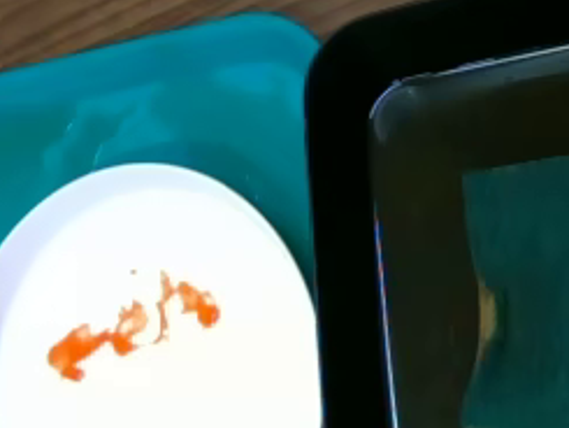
### Please tell me the depth of point (x=323, y=410) as seen from the camera.
I'd say 25.2 cm.

### Is point (x=558, y=189) in excess of 50 cm from the lens? Yes or no?
No.

### What's the z-distance of the green sponge located at (x=556, y=305) from the camera?
It's about 23.6 cm away.

### Let me know whether point (x=261, y=126) is farther from the camera than 22 cm. Yes or no?
Yes.

### At what distance from the camera does point (x=317, y=245) appear?
Maybe 26.8 cm.

